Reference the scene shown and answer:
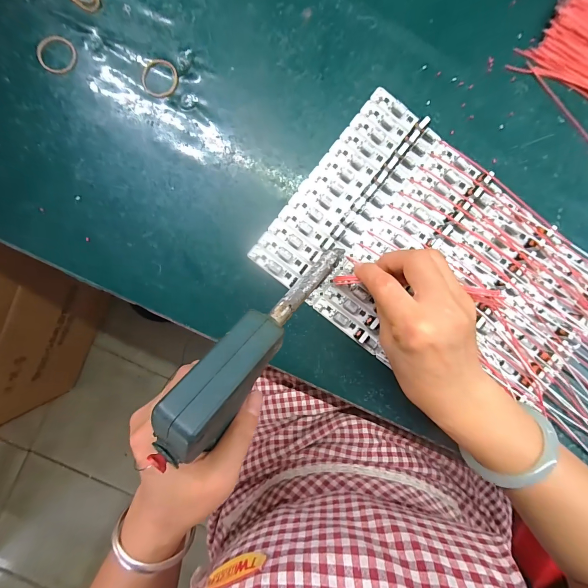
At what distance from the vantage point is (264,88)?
0.894 feet

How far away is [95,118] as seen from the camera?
0.27m

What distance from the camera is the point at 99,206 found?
0.898ft

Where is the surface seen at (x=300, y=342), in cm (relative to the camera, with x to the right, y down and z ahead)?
(0.6, 4.5, 28.3)

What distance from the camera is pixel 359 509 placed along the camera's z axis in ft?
0.75

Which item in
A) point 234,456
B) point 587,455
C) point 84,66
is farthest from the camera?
point 587,455

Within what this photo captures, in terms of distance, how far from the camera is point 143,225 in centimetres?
27.5

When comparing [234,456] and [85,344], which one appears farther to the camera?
[85,344]

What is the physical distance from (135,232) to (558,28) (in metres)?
0.42

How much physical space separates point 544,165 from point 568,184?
0.03 m

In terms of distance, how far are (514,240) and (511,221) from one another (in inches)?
0.68

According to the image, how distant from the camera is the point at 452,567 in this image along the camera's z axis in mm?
180

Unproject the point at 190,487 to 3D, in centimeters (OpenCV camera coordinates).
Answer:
(-6.4, 12.0, 18.9)

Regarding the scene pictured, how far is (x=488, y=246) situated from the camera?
11.15 inches

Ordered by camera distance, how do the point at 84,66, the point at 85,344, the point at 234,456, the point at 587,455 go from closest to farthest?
1. the point at 234,456
2. the point at 84,66
3. the point at 587,455
4. the point at 85,344

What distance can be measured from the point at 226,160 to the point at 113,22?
0.494 ft

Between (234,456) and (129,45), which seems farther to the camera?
(129,45)

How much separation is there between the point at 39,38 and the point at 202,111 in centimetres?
14.8

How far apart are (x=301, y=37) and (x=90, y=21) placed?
182 millimetres

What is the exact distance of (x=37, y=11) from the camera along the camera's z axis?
0.26 m

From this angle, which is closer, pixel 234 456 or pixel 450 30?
pixel 234 456

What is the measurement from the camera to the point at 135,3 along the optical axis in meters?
0.27

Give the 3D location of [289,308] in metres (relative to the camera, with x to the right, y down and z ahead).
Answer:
(-0.003, 0.010, 0.205)
